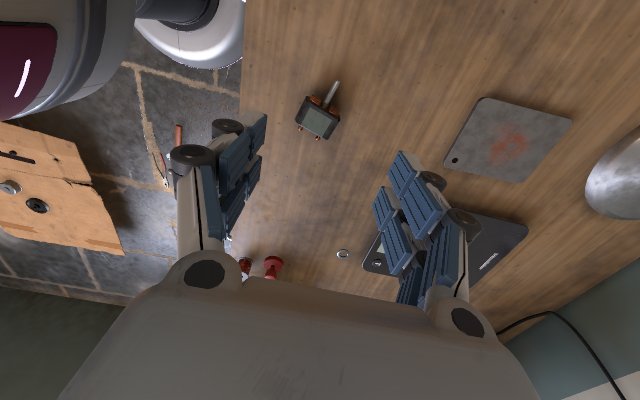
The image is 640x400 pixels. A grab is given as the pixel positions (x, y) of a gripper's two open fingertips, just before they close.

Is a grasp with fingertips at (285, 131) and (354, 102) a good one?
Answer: Yes

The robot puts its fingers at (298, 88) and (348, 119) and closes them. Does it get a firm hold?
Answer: Yes

